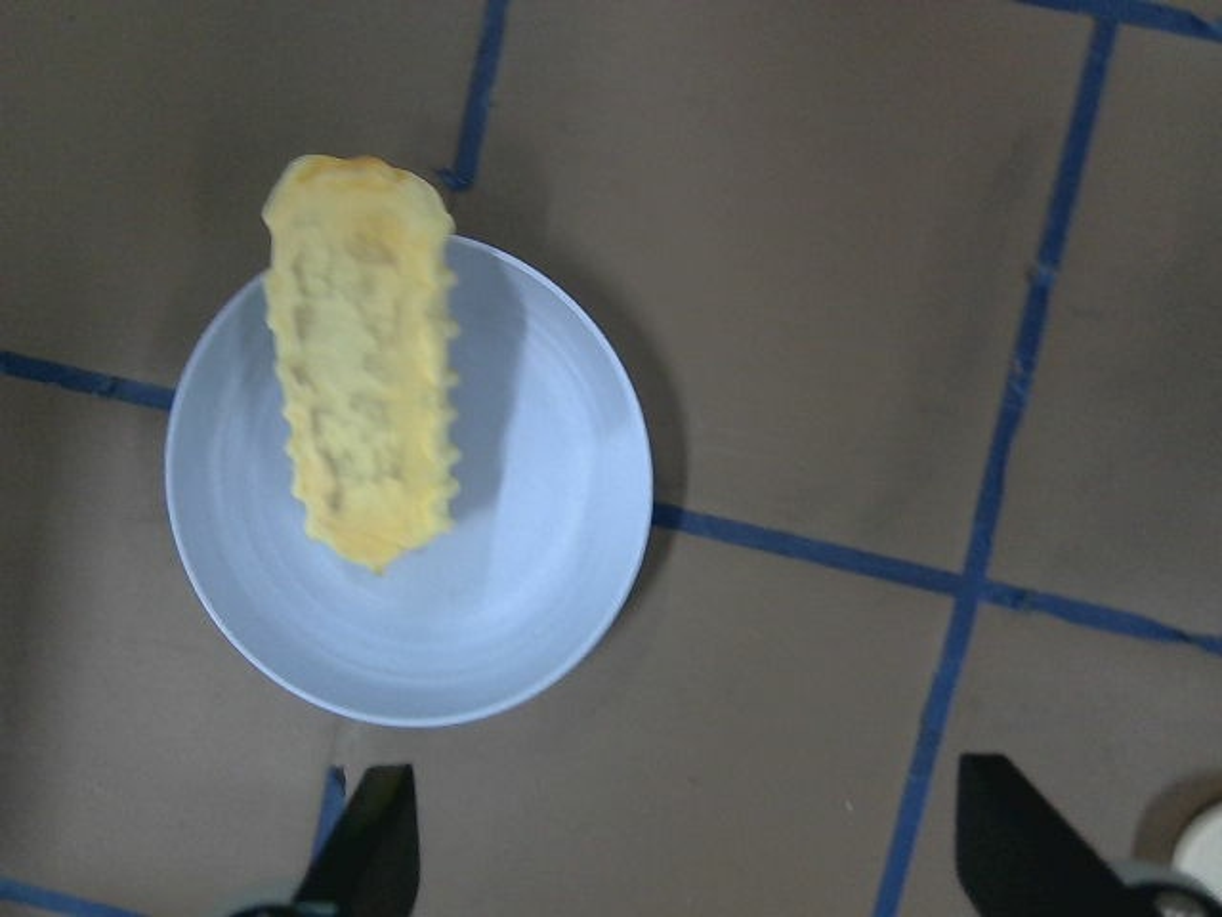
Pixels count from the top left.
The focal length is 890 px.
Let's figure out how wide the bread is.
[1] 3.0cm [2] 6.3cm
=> 2
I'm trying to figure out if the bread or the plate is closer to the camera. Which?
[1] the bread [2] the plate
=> 1
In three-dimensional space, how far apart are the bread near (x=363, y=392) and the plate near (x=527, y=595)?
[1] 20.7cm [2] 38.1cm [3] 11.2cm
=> 3
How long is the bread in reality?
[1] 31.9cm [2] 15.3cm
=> 2
